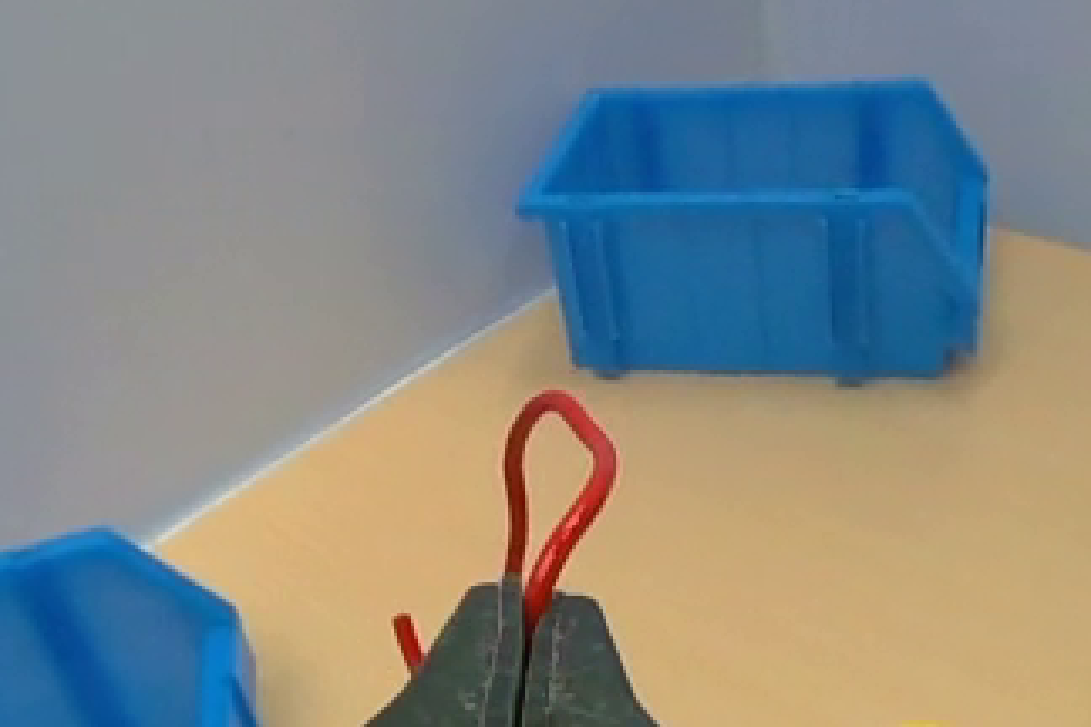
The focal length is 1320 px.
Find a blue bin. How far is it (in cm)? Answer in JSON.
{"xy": [739, 230], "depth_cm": 67.1}
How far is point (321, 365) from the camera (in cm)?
73.6
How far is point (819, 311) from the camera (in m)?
0.69
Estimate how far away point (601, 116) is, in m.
0.78
